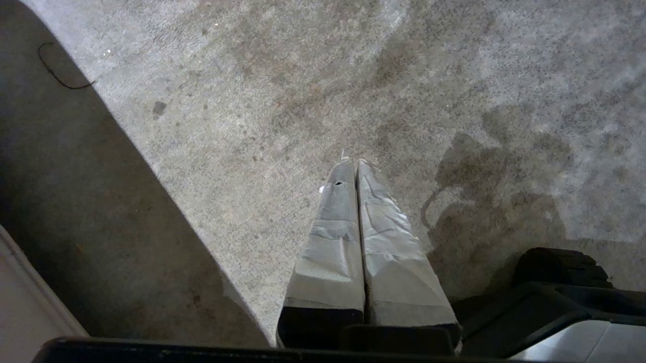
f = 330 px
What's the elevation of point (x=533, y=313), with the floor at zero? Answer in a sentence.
Its height is 210 millimeters.
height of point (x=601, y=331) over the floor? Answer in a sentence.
It's 241 millimeters up.
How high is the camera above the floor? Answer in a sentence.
The camera is at 525 millimeters.
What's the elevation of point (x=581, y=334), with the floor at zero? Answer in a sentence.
Its height is 239 millimeters.
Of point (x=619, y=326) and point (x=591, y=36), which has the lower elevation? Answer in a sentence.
Point (x=591, y=36) is lower.
